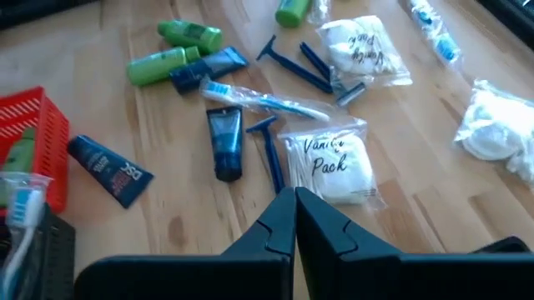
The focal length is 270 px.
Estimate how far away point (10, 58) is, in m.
0.426
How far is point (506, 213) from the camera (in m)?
0.258
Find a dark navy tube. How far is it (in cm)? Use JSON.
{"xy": [225, 62], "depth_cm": 36.1}
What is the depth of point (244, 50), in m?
0.383
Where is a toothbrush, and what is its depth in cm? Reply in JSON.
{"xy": [25, 212], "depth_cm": 23.4}
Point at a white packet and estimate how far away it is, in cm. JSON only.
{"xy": [329, 162], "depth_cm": 27.3}
